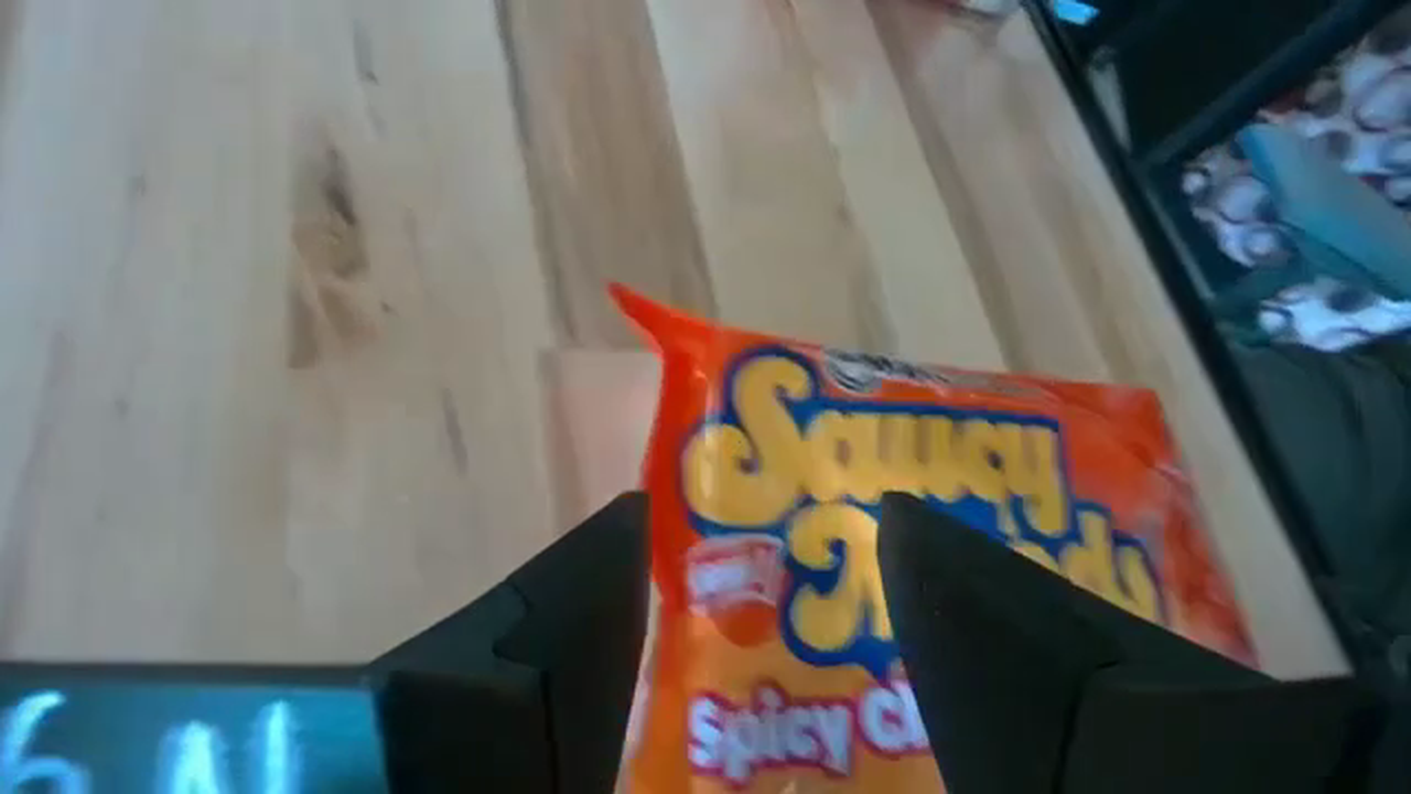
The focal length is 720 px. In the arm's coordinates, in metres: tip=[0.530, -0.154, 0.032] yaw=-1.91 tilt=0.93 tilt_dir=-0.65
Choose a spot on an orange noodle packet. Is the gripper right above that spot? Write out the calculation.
Orange noodle packet: pixel (801, 426)
Going straight down, the gripper lands at: (758, 540)
Gap right in the image: about 0.008 m
Gap up in the image: about 0.021 m
Image right, in the arm's axes = (cos(yaw), sin(yaw)) = (cos(-1.91), sin(-1.91)) = (-0.333, -0.943)
Image up, in the arm's axes = (-sin(yaw), cos(yaw)) = (0.943, -0.333)
Move = gap right * image right + gap up * image up = 0.008 * (-0.333, -0.943) + 0.021 * (0.943, -0.333) = (0.017, -0.015) m
New position = tip + move = (0.530, -0.154) + (0.017, -0.015) = (0.547, -0.169) m
Distance to move = sqrt(0.017^2 + (-0.015)^2) = 0.023 m
Lined up (within 0.02 m)? 0.023 >= 0.02, so no
